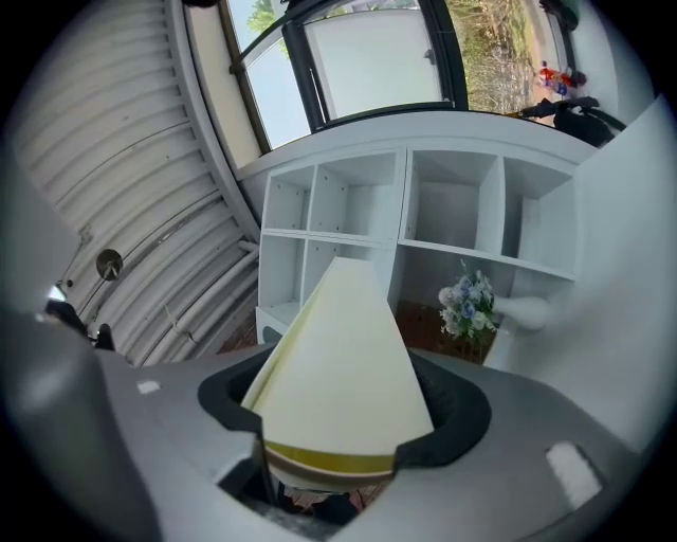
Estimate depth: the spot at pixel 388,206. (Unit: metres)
0.627 m
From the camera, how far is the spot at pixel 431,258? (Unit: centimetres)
83.9 cm
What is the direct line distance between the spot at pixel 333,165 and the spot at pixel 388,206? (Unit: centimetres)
27.7 cm
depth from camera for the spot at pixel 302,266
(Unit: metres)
0.898 m
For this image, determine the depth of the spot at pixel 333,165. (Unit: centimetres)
51.1 cm
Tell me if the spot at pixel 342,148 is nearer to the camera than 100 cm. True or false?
true
